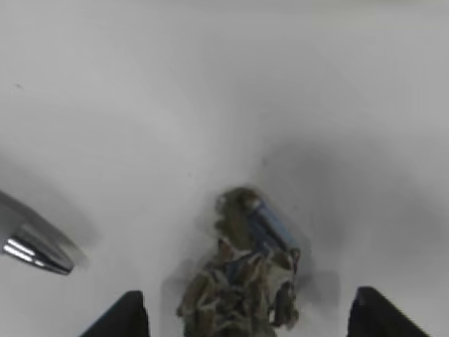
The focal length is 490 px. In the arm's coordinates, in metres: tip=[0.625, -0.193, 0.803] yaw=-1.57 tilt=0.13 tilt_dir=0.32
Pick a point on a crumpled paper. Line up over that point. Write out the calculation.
Crumpled paper: pixel (228, 319)
Spot straight below the gripper: (245, 303)
Error right in the image ~ -0.004 m
Error up in the image ~ 0.002 m
Image right, in the arm's axes = (cos(yaw), sin(yaw)) = (cos(-1.57), sin(-1.57)) = (0.001, -1.000)
Image up, in the arm's axes = (-sin(yaw), cos(yaw)) = (1.000, 0.001)
Move = error right * image right + error up * image up = -0.004 * (0.001, -1.000) + 0.002 * (1.000, 0.001) = (0.002, 0.004) m
Target = tip + move = (0.625, -0.193) + (0.002, 0.004) = (0.627, -0.189) m
Distance to move = sqrt(0.002**2 + 0.004**2) = 0.004 m
Already lined up (within 0.02 m)? 0.004 < 0.02, so yes
